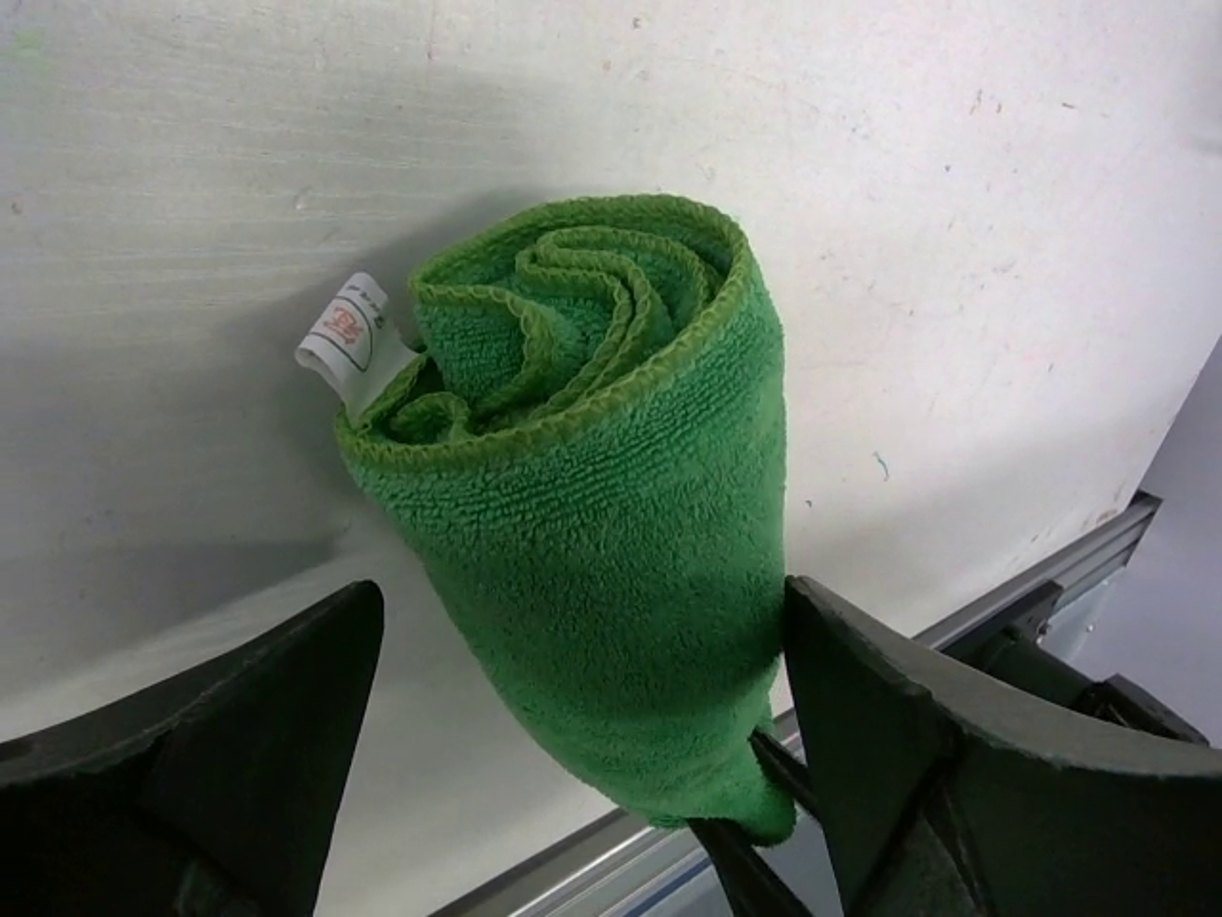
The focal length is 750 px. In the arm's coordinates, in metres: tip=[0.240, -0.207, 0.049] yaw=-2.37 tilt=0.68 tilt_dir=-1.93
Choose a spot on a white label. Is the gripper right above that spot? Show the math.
White label: pixel (354, 348)
Spot straight below the gripper: (582, 587)
Gap right in the image ≈ -0.028 m
Gap up in the image ≈ 0.049 m
Image right, in the arm's axes = (cos(yaw), sin(yaw)) = (cos(-2.37), sin(-2.37)) = (-0.717, -0.697)
Image up, in the arm's axes = (-sin(yaw), cos(yaw)) = (0.697, -0.717)
Move = gap right × image right + gap up × image up = -0.028 × (-0.717, -0.697) + 0.049 × (0.697, -0.717) = (0.054, -0.016) m
New position = tip + move = (0.240, -0.207) + (0.054, -0.016) = (0.294, -0.223) m
Distance to move = √(0.054² + (-0.016)²) = 0.056 m
Lined up (within 0.02 m)? 0.056 ≥ 0.02, so no
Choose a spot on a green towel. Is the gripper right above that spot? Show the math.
Green towel: pixel (575, 463)
Spot straight below the gripper: (582, 587)
Gap right in the image ≈ -0.018 m
Gap up in the image ≈ 0.049 m
Image right, in the arm's axes = (cos(yaw), sin(yaw)) = (cos(-2.37), sin(-2.37)) = (-0.717, -0.697)
Image up, in the arm's axes = (-sin(yaw), cos(yaw)) = (0.697, -0.717)
Move = gap right × image right + gap up × image up = -0.018 × (-0.717, -0.697) + 0.049 × (0.697, -0.717) = (0.047, -0.023) m
New position = tip + move = (0.240, -0.207) + (0.047, -0.023) = (0.287, -0.230) m
Distance to move = √(0.047² + (-0.023)²) = 0.052 m
Lined up (within 0.02 m)? 0.052 ≥ 0.02, so no
